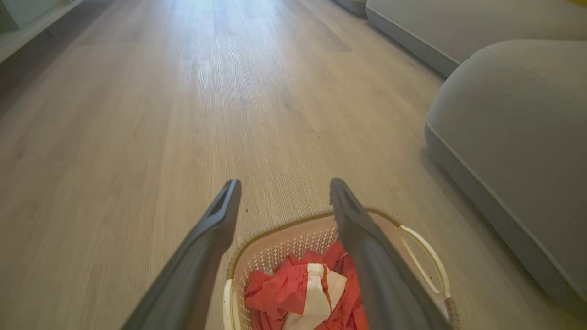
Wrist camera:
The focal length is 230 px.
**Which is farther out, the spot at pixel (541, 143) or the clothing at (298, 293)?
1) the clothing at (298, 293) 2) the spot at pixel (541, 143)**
2

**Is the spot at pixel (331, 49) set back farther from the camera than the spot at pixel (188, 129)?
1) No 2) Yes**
2

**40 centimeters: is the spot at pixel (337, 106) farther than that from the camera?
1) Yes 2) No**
1

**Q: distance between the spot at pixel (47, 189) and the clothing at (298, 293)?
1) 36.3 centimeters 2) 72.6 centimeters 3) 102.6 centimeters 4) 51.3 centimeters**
2

